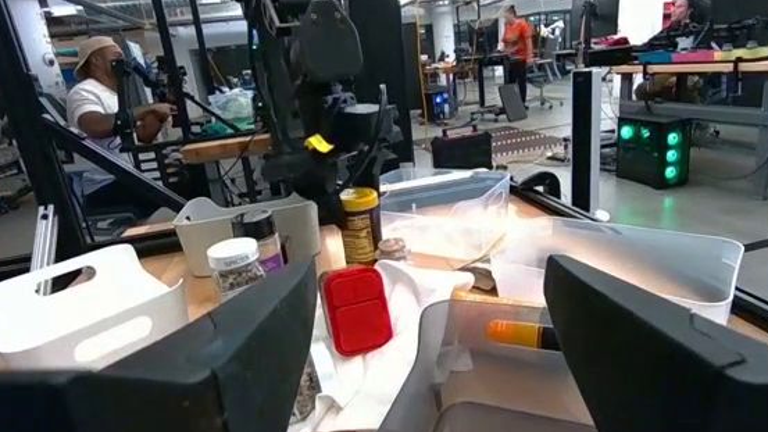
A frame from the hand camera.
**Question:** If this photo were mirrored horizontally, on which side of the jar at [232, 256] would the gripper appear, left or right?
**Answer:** left

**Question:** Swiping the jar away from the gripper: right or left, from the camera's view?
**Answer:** left

